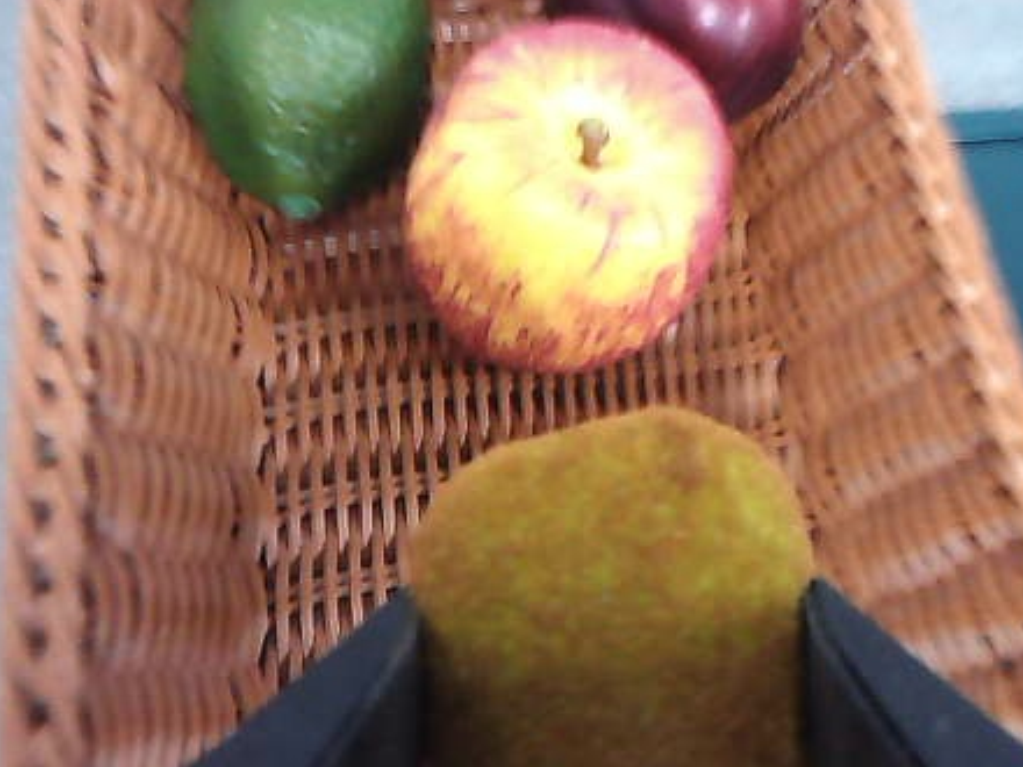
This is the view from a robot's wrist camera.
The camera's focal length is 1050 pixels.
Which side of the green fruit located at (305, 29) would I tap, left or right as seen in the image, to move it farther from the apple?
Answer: right
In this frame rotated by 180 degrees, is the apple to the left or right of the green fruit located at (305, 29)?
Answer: left
